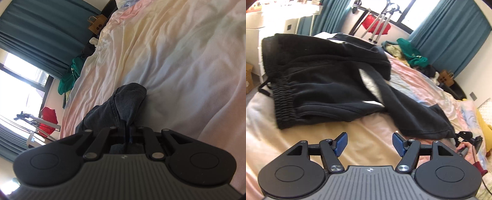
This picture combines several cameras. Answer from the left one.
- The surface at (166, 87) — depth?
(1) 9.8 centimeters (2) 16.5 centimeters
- (2)
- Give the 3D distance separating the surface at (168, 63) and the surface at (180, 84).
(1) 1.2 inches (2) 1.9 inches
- (2)
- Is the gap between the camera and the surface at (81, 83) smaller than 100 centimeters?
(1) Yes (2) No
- (1)
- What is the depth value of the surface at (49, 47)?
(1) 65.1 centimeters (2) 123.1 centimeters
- (2)
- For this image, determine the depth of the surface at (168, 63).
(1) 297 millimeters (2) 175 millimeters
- (2)
